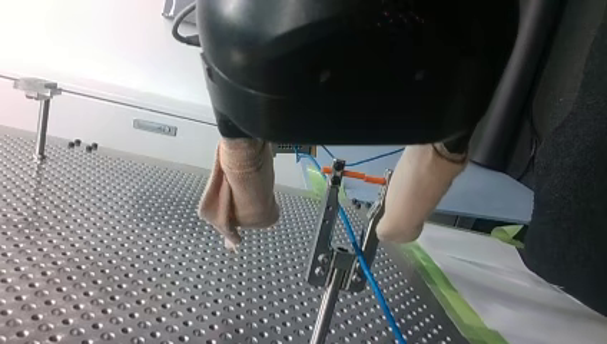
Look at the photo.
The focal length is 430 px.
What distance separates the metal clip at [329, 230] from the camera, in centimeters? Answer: 20.7 cm from the camera.
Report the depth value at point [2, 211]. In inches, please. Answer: I'd estimate 17.5 in.
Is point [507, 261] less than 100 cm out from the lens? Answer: Yes
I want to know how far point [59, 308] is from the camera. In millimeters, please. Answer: Its depth is about 316 mm.
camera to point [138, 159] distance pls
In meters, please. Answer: It's 0.777 m away.
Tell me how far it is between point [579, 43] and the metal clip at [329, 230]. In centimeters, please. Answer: That's roughly 124.3 cm.
